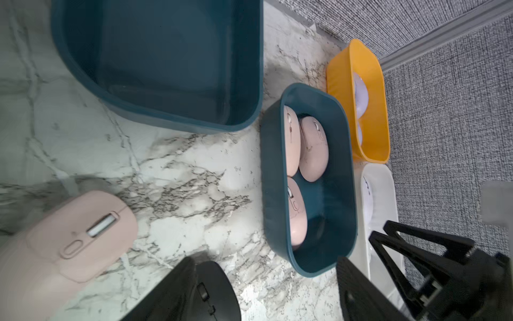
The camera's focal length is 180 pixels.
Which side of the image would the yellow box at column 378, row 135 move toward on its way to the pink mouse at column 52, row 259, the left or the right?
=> Left
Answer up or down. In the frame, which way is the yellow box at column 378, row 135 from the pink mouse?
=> Up
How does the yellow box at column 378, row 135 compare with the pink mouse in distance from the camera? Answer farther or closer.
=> Farther
